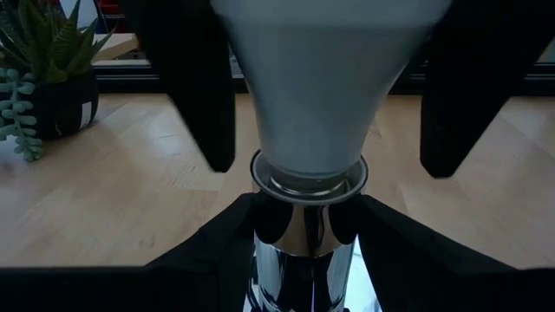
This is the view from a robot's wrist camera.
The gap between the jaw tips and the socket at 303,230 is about 2.5 cm.
